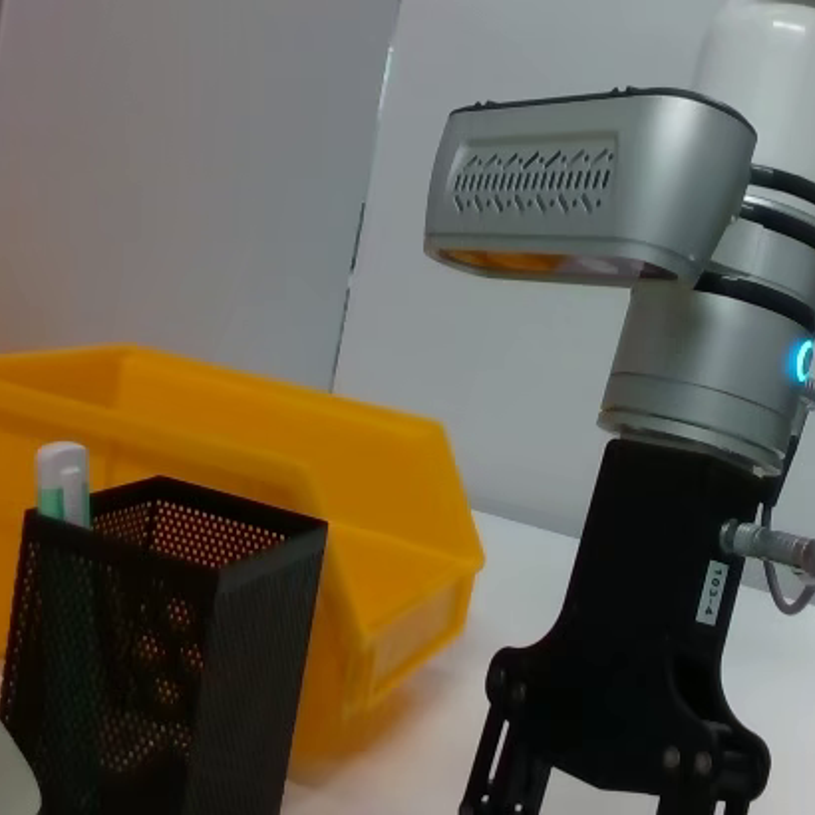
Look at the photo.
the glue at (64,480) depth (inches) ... 15
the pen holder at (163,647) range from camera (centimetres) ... 36
